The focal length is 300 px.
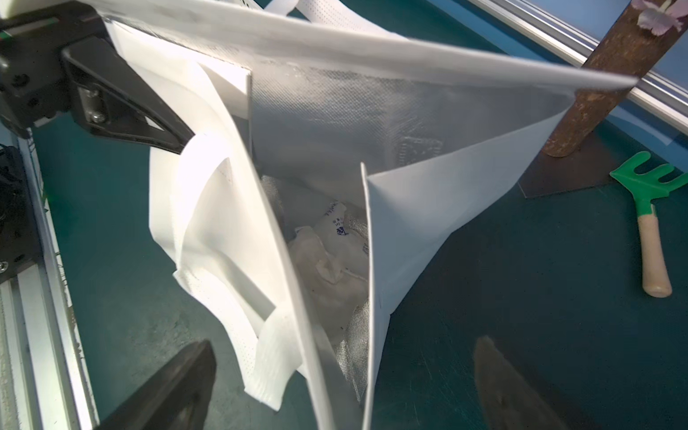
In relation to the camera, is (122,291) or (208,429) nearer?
(208,429)

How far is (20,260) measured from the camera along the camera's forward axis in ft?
1.180

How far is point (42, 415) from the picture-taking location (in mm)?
307

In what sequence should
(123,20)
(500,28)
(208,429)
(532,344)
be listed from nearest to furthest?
(123,20) → (208,429) → (532,344) → (500,28)

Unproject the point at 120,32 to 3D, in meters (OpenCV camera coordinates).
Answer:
(-0.118, -0.090, 0.149)

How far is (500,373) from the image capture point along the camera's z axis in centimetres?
8.6

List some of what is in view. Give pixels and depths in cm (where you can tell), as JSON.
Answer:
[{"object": "ice pack", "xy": [330, 258]}, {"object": "green rake", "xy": [652, 196], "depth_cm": 39.6}]

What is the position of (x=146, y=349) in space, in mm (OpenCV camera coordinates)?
(-214, 134, 331)

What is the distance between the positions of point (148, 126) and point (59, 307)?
0.302 meters

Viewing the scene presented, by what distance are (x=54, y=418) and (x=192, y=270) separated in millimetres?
248

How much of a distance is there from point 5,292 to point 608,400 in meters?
0.668

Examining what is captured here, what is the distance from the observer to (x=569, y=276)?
362 mm

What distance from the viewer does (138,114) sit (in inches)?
7.23

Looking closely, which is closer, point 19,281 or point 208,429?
point 208,429

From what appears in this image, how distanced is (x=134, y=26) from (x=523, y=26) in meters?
0.525

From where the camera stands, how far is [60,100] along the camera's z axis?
0.560 feet

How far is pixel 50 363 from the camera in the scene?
0.325 metres

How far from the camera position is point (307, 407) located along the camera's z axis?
12.23 inches
